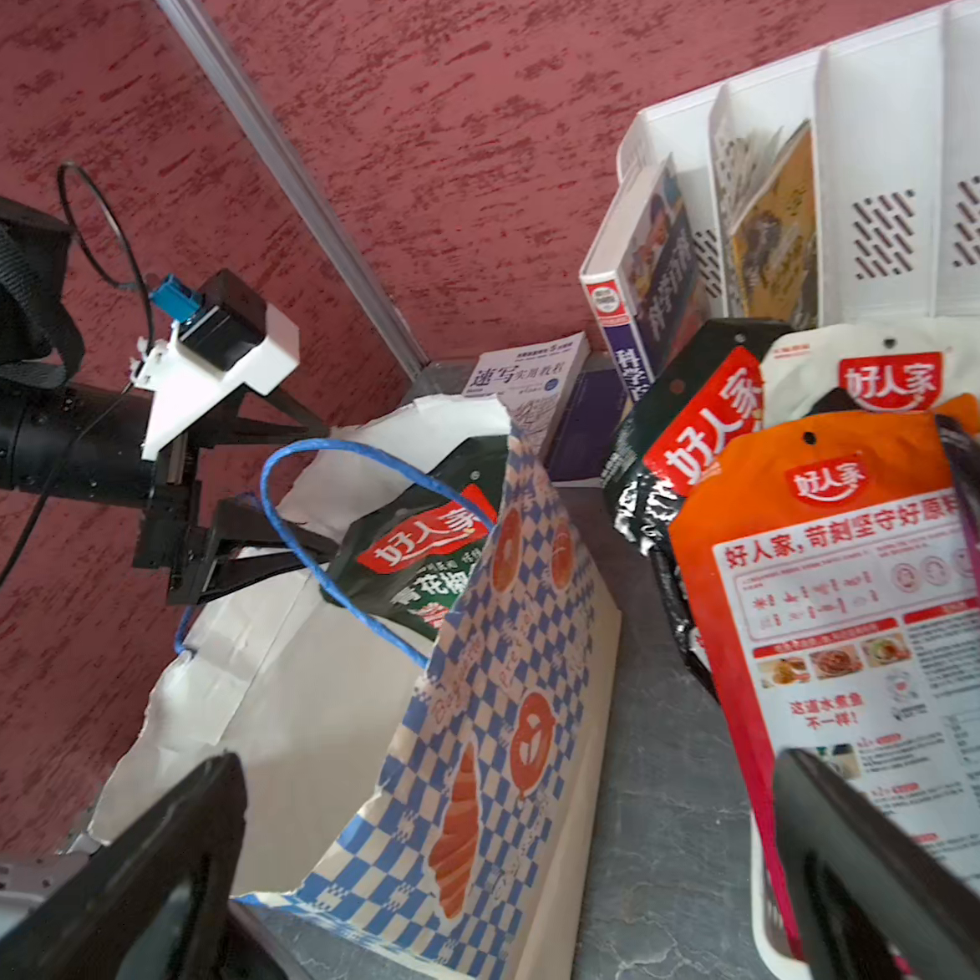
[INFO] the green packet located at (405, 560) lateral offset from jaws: 7.3 centimetres to the left
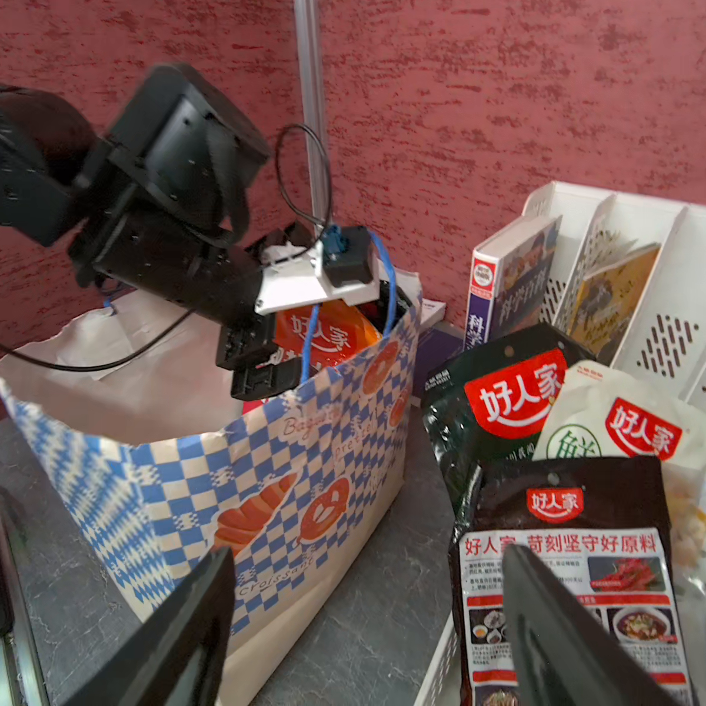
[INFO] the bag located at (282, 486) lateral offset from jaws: 5.5 centimetres to the left
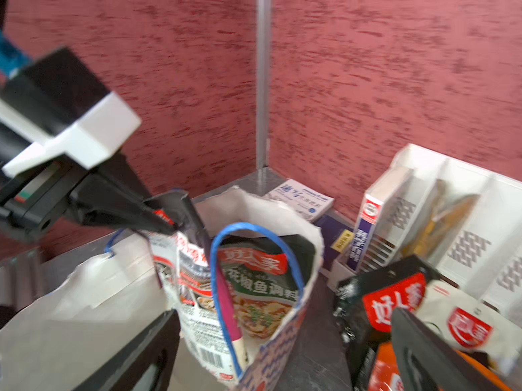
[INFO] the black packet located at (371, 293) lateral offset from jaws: 11.8 centimetres to the right
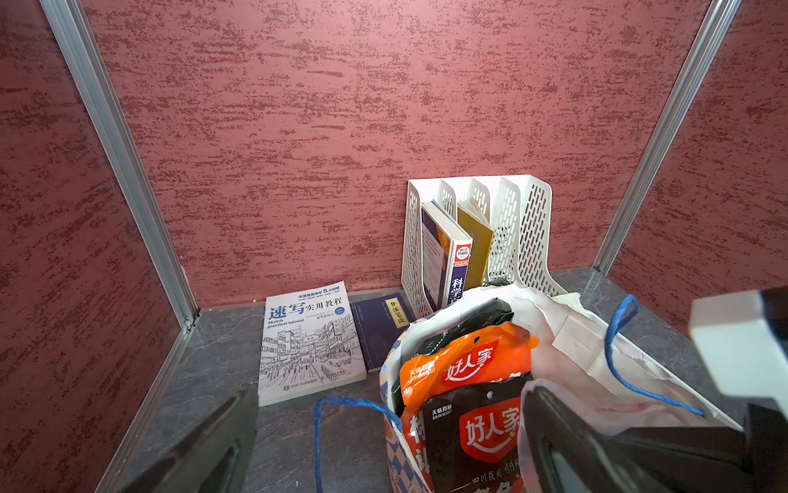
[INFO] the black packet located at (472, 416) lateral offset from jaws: 9.0 centimetres to the right
